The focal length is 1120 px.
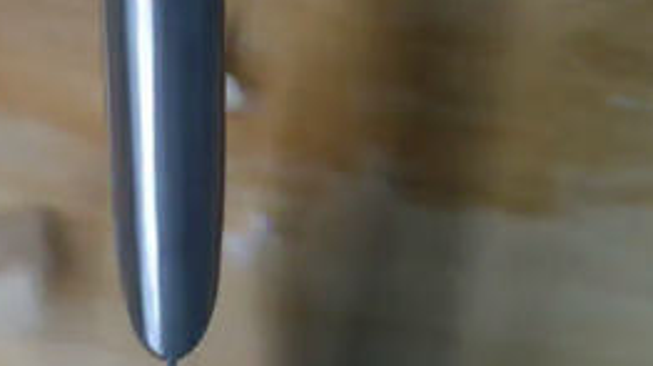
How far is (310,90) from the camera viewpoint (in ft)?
1.06

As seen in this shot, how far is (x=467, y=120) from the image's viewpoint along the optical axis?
13.14 inches

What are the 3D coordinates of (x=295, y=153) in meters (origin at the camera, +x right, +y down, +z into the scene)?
(-0.009, -0.009, 0.327)

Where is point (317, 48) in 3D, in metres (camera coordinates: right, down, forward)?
(-0.002, -0.038, 0.322)

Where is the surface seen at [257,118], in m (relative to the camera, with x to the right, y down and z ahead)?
(-0.020, -0.019, 0.323)

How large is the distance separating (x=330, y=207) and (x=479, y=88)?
0.06 metres

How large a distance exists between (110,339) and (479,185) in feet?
0.39

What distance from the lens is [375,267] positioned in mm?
338

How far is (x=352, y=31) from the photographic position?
1.057ft

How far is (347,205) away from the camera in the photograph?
1.092ft

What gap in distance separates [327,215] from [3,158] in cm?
9.5

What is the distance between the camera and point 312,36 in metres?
0.32

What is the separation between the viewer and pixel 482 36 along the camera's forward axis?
1.080 feet

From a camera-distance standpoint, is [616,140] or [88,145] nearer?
[88,145]

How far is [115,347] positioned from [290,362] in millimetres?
52

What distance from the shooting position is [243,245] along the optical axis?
330 millimetres

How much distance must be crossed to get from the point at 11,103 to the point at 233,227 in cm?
7.4

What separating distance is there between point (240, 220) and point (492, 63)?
0.09 m

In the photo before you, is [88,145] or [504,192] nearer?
[88,145]

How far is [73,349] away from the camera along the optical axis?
32.7 cm
